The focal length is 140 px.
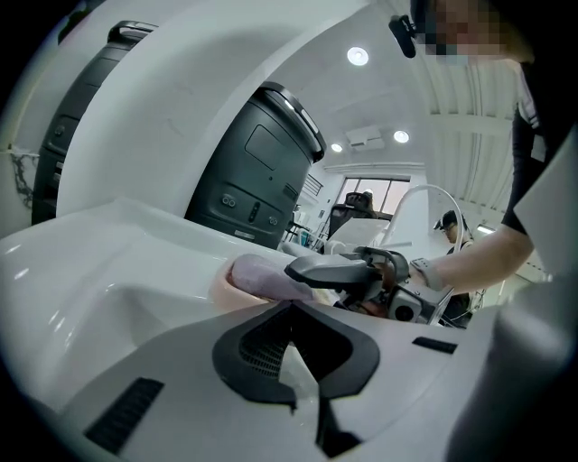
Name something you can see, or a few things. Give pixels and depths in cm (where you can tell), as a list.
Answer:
- soap (263, 270)
- dish (222, 287)
- dark grey machine (253, 171): 48.1 cm
- sink (91, 270)

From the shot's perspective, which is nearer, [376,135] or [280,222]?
[280,222]

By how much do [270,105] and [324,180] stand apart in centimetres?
719.7

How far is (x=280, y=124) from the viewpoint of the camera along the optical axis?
47.9 cm

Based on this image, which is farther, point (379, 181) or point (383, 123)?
point (379, 181)

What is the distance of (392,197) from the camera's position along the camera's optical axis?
5125mm

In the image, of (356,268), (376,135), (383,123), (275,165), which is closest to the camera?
(356,268)

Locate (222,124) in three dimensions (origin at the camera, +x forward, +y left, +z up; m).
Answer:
(0.303, 0.187, 0.295)

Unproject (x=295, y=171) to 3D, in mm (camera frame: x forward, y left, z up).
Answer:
(631, -30, 284)

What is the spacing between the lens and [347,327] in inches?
2.44

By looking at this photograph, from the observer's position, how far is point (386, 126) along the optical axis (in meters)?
3.546

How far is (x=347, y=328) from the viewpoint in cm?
6.0

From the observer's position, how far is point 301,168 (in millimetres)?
648

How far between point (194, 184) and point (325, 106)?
5786mm

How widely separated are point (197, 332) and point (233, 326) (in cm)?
2.0

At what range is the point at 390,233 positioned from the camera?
0.275m

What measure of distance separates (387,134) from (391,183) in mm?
2293

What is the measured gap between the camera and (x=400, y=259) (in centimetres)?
12.8
